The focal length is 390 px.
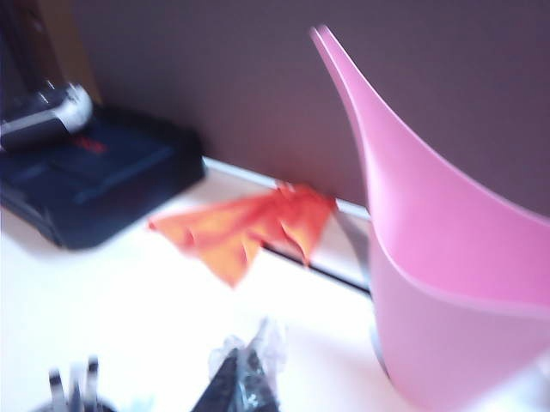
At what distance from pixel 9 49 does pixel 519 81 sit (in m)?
2.912

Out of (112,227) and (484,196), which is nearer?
(484,196)

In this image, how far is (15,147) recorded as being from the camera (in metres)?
0.629

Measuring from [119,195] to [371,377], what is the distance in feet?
1.365

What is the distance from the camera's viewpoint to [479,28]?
351mm

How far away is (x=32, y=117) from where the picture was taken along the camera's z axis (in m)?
0.632

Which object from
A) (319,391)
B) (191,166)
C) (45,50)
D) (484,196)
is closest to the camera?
(484,196)

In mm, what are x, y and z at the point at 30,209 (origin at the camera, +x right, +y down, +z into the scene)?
(-359, 7, 566)

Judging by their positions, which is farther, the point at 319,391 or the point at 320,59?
the point at 320,59

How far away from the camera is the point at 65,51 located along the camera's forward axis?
2.304 meters

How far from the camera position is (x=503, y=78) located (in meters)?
0.363

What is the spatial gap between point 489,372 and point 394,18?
0.324 metres

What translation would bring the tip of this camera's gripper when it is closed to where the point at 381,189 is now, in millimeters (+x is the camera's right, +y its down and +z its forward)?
(92, -50, 225)

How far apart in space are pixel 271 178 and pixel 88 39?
0.436m

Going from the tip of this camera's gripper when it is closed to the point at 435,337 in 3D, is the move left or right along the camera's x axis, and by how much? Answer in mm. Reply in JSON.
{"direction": "right", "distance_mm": 114}

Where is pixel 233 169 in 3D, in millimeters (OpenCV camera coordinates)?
(-83, -63, 696)

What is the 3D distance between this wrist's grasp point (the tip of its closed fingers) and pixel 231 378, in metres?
0.012

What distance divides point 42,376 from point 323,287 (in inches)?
12.72

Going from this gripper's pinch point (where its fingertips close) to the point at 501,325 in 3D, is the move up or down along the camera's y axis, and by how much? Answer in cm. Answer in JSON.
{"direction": "down", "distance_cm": 3.0}

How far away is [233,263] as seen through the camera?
0.520 m

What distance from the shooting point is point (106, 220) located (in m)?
0.567

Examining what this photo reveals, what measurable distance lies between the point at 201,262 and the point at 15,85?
8.804 ft

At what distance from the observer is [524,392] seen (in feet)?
1.193

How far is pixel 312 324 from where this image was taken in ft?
1.450

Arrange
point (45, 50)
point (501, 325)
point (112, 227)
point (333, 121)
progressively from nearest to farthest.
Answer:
point (501, 325)
point (333, 121)
point (112, 227)
point (45, 50)

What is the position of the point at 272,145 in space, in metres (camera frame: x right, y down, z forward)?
(-0.011, -0.091, 0.597)

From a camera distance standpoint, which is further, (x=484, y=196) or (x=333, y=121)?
(x=333, y=121)
